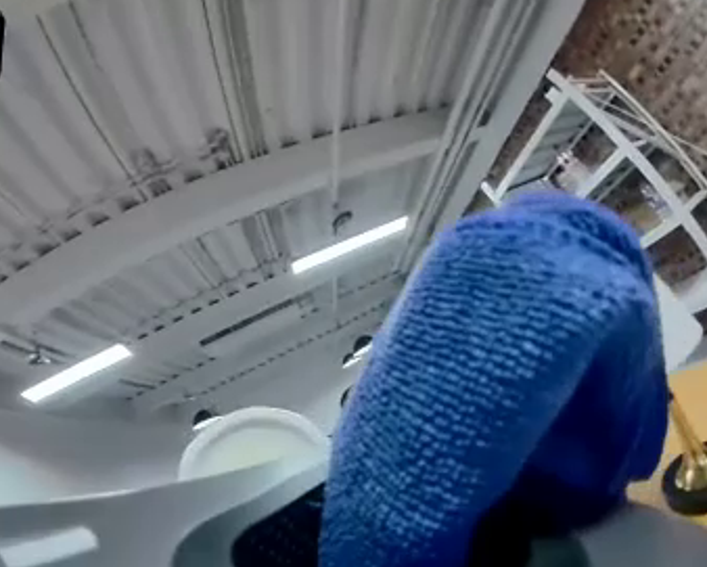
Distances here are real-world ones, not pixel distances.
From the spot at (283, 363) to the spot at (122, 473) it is 3.22 m.
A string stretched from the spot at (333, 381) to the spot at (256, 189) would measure 4.38 m.
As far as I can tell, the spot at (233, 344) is 4.24 m from the camera.
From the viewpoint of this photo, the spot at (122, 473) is 3.62 m away.
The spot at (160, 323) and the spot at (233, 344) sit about 1.07 m from each other.
